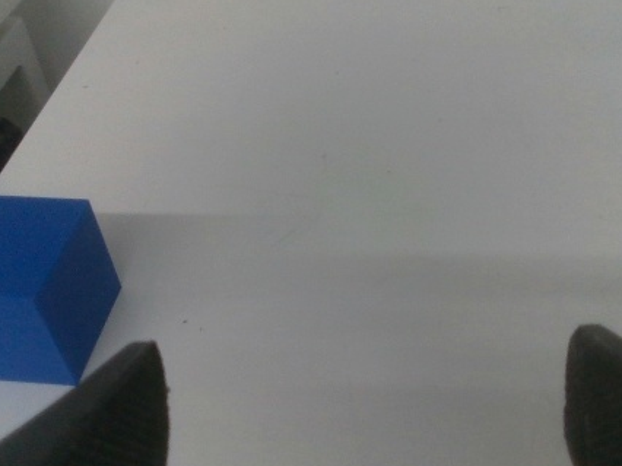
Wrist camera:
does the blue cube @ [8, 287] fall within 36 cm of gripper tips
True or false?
True
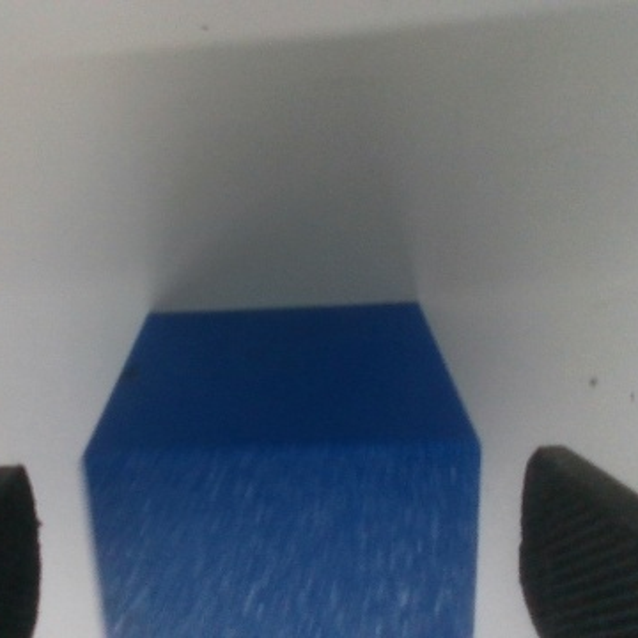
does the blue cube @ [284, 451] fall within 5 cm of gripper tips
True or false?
True
